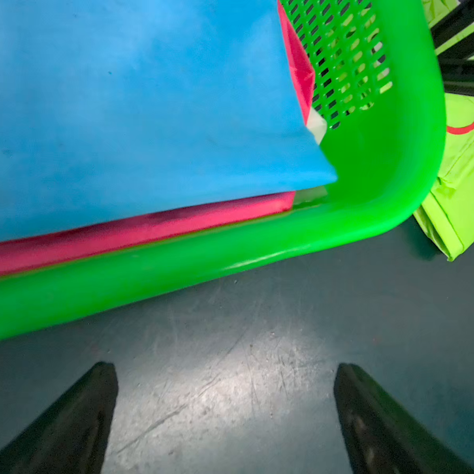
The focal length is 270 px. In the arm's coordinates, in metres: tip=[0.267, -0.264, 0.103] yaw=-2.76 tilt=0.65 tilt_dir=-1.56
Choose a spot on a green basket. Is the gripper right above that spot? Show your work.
Green basket: at (379, 91)
Going straight down, the gripper lands at: (192, 329)
Gap right in the picture ≈ 0.084 m
Gap up in the picture ≈ 0.125 m
Picture right, in the arm's axes = (cos(yaw), sin(yaw)) = (cos(-2.76), sin(-2.76)) = (-0.928, -0.372)
Picture up, in the arm's axes = (-sin(yaw), cos(yaw)) = (0.372, -0.928)
Move = gap right · picture right + gap up · picture up = 0.084 · (-0.928, -0.372) + 0.125 · (0.372, -0.928) = (-0.031, -0.147) m
New position = tip + move = (0.267, -0.264) + (-0.031, -0.147) = (0.236, -0.411) m
Length of the move = √((-0.031)² + (-0.147)²) = 0.150 m
Lined up (within 0.02 m)? 0.150 ≥ 0.02, so no
